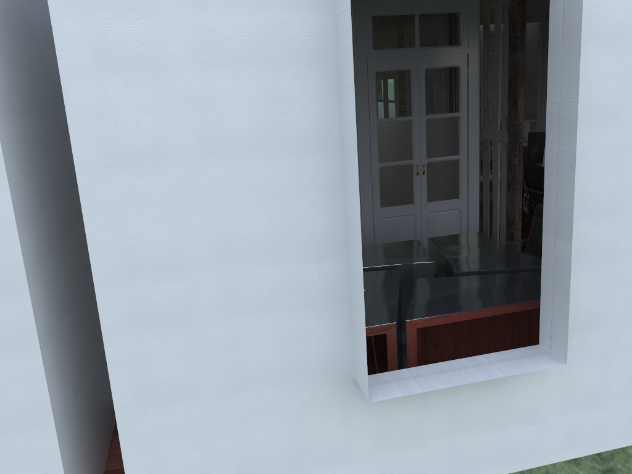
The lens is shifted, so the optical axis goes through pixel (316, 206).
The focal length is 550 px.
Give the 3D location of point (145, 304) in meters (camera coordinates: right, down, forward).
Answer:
(-0.69, 0.40, 2.21)

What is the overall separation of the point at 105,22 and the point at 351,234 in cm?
124

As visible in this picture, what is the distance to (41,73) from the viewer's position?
2637mm

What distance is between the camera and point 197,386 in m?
2.34

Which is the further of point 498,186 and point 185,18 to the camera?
point 498,186

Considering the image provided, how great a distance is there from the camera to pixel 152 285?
2202 millimetres

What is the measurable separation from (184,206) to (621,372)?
238 centimetres

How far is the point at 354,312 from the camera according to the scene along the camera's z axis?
237 cm

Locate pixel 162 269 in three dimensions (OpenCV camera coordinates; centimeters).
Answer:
(-62, 25, 220)

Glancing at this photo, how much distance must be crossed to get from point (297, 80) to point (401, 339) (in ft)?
7.45

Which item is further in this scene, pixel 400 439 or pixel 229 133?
pixel 400 439

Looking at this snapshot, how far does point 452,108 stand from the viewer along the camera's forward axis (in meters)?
5.43

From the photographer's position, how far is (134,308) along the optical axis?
2204 millimetres

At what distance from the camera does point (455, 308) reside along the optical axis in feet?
10.6

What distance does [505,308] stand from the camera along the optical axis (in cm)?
323

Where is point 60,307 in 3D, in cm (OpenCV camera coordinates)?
(-117, 46, 250)

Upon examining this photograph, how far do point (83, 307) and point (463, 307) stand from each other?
7.05 ft

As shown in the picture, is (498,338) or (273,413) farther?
(498,338)

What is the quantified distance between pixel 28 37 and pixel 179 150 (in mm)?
1022

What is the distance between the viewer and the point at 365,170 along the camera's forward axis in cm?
533

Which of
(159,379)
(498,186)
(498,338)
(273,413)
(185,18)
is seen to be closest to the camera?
(185,18)

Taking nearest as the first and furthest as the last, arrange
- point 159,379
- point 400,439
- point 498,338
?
point 159,379 → point 400,439 → point 498,338

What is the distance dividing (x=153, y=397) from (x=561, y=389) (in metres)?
2.00
